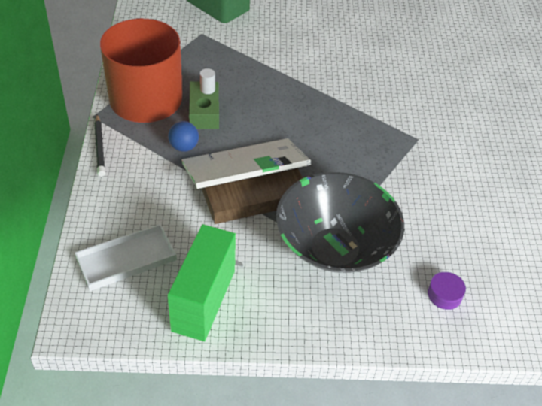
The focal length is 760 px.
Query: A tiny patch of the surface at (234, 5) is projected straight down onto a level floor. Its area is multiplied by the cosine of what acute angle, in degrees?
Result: 90°
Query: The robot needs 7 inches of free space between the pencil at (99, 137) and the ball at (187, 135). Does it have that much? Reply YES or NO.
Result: NO
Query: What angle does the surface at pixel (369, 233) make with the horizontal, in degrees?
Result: 46°
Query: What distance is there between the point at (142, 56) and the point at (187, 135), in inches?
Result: 7 inches
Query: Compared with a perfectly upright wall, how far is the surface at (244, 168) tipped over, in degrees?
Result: 66°
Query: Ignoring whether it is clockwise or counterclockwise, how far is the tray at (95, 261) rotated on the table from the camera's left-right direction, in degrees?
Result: 27°
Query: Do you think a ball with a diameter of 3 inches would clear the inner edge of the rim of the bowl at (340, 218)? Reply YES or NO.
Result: YES
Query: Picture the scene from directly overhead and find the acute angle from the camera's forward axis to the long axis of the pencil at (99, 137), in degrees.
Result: 15°
